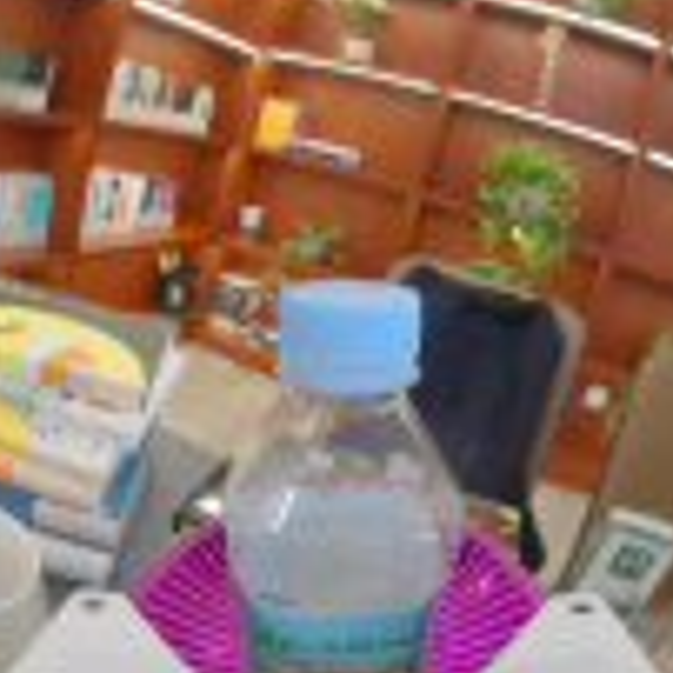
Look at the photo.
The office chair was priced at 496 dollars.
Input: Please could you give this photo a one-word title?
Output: Bottle
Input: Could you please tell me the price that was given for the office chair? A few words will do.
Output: 496 dollars
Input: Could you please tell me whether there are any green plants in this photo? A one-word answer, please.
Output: Yes
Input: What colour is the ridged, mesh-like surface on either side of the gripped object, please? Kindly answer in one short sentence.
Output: It is bright magenta.
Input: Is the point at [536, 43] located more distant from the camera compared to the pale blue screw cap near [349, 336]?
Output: yes
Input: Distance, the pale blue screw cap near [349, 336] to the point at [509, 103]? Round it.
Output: around 2.2 m
